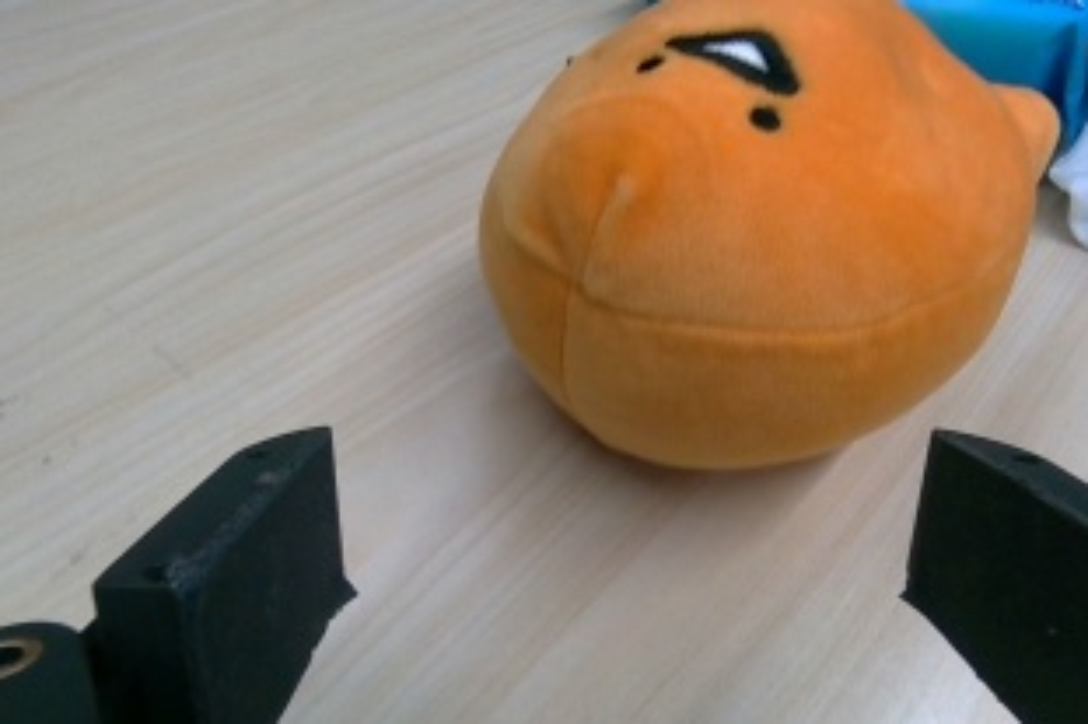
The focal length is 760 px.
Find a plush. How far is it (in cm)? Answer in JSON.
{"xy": [764, 183], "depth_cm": 13.8}
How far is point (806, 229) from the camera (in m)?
0.139
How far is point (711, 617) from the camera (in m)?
0.185
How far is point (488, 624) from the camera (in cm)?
18.0
